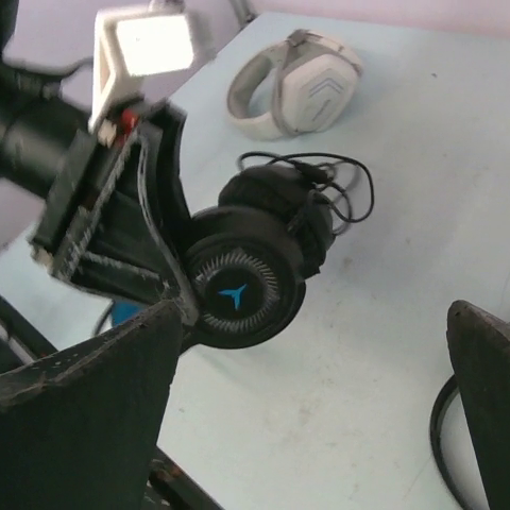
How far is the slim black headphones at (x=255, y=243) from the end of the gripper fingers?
13.5 cm away.
